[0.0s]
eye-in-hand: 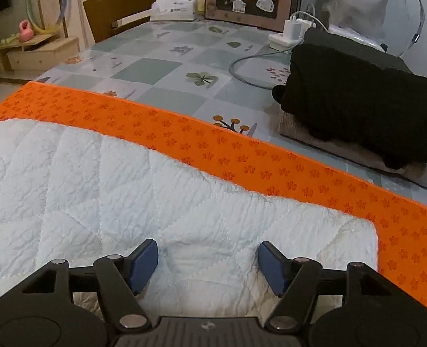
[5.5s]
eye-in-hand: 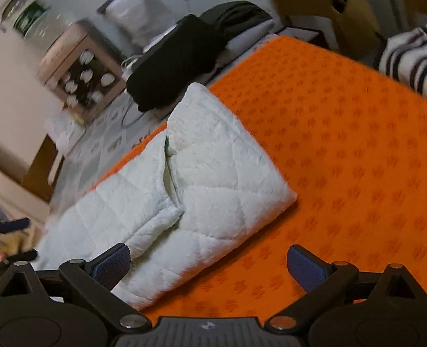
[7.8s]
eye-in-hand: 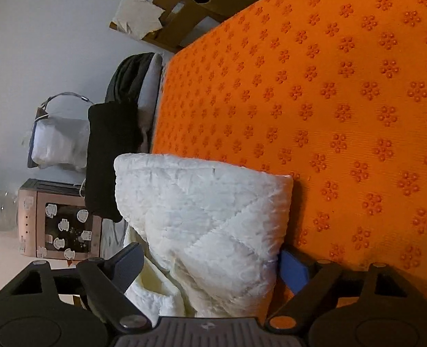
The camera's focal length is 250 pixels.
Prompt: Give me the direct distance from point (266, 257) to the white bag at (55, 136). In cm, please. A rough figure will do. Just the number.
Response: 76

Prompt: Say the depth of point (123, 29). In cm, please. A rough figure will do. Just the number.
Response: 97

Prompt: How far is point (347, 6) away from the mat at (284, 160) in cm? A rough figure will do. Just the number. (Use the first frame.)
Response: 47

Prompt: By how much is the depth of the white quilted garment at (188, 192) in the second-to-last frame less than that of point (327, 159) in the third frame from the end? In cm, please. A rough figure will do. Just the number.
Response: 4

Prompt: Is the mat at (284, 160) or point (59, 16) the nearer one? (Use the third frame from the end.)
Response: mat at (284, 160)

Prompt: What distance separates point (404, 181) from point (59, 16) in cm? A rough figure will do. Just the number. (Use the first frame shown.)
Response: 321

